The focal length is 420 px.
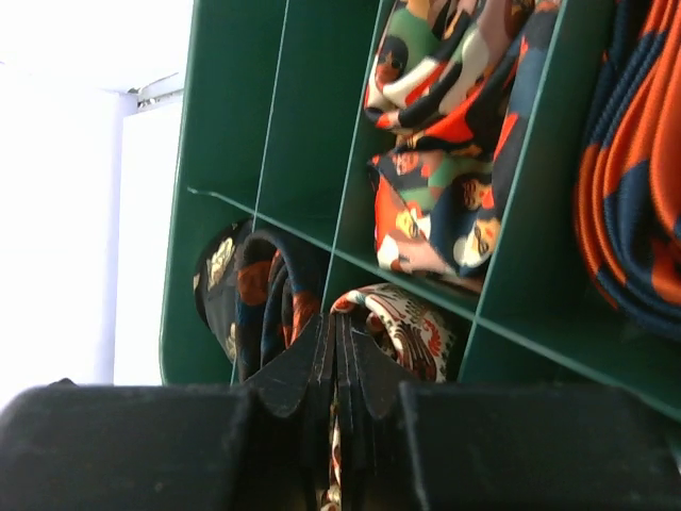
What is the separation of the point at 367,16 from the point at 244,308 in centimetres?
14.5

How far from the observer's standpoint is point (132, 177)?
2.118 ft

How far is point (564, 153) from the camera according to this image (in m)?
0.103

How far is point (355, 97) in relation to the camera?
201 mm

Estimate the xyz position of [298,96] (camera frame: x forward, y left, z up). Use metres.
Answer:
(0.183, 0.017, 0.069)

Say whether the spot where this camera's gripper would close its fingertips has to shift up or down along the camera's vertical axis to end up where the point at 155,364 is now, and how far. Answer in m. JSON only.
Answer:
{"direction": "down", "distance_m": 0.126}

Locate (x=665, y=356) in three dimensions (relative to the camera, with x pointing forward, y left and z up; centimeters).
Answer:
(9.6, -7.6, -2.4)

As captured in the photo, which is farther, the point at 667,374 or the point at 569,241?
the point at 569,241

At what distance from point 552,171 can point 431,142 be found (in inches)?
1.34

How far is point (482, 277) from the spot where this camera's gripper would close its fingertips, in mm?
56

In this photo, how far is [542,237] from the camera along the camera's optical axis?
4.23 inches

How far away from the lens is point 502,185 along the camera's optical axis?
10.1 cm

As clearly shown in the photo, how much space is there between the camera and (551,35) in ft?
0.297

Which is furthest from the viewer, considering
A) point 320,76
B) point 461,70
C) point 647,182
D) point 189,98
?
point 189,98

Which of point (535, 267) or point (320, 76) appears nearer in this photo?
point (535, 267)

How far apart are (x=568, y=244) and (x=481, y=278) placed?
2.7 centimetres

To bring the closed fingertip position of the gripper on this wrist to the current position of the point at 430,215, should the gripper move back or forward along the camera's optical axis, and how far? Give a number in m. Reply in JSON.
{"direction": "back", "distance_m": 0.033}

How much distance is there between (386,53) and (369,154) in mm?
31

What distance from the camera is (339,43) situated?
0.187 m

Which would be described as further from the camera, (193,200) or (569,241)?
(193,200)

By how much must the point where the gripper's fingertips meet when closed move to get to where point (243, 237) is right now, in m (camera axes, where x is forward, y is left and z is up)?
(0.067, 0.046, 0.027)

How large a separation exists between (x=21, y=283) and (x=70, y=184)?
174 mm

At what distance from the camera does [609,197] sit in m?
0.092

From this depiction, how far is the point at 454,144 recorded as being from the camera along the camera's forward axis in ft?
0.390

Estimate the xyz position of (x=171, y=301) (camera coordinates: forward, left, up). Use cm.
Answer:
(23.9, 9.5, -2.7)

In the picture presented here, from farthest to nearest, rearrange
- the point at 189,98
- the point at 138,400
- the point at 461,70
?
the point at 189,98
the point at 461,70
the point at 138,400

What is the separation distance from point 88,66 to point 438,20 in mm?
600
